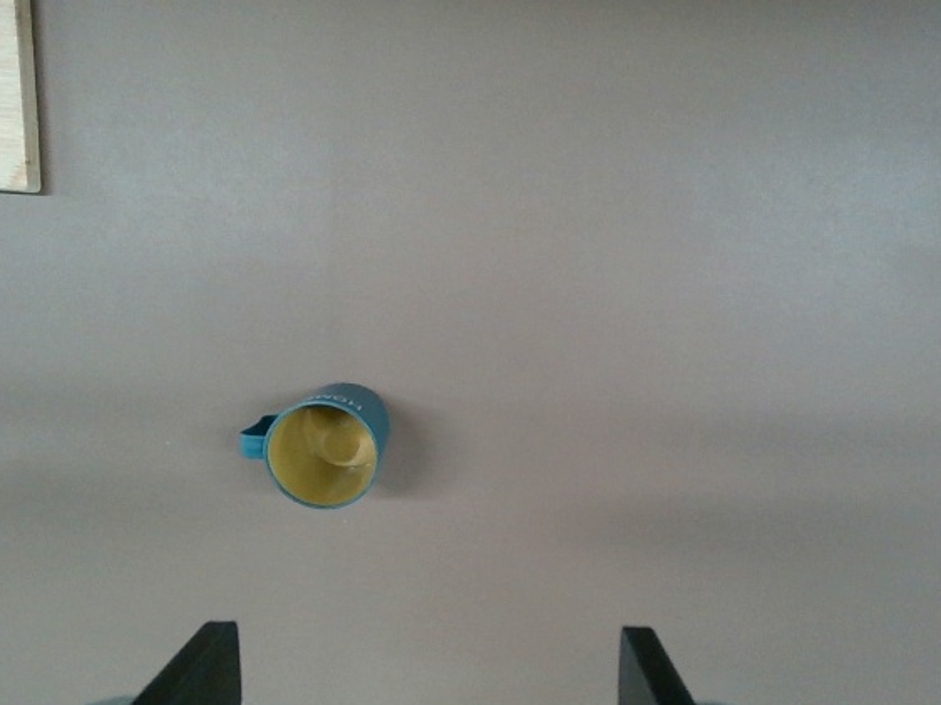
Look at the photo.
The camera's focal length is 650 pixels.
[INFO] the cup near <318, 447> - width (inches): 4.0
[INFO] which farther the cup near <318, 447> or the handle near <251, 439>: cup
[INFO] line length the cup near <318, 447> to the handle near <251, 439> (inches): 3.5
